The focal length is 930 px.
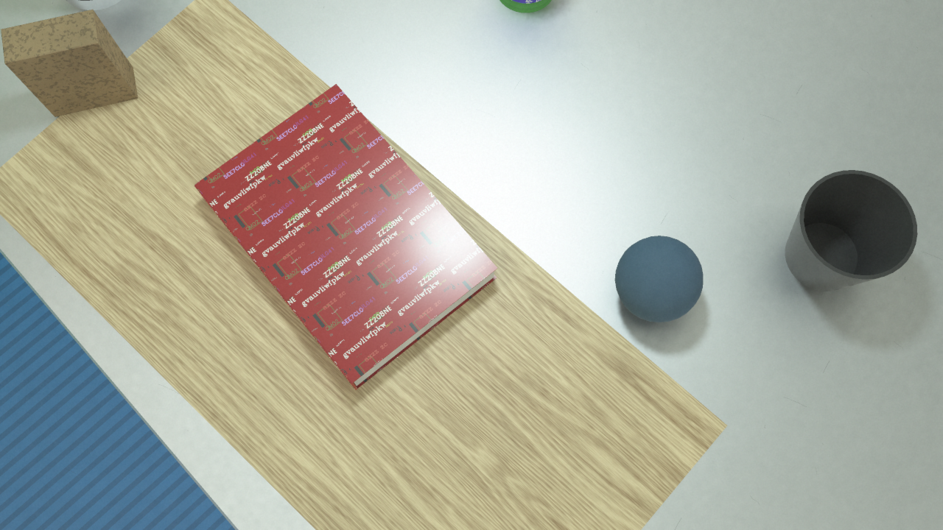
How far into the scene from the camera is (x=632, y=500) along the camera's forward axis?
2.288 ft

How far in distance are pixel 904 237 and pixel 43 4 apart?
0.749 m

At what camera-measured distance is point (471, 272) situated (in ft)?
2.377

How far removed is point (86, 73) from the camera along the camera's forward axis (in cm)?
74.9

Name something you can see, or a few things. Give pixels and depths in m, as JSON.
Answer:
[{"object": "ball", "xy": [658, 279], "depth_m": 0.683}, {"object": "box", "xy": [69, 62], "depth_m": 0.731}]

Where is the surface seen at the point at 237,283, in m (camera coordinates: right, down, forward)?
(-0.189, 0.015, 0.751)

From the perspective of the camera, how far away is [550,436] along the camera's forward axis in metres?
0.712

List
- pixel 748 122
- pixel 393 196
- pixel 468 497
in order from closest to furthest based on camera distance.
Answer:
pixel 468 497 < pixel 393 196 < pixel 748 122

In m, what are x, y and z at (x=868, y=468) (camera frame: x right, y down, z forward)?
(0.300, 0.154, 0.704)

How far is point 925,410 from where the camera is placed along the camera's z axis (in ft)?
2.354

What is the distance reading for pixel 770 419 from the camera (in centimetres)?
71.6

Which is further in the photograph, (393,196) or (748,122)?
(748,122)

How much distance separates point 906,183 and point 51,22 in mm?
700

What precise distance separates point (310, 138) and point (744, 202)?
0.362 meters

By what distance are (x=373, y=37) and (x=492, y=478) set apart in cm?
39.4

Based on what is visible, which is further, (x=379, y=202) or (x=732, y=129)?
(x=732, y=129)

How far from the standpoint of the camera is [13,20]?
827 millimetres

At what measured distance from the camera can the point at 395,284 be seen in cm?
72.2
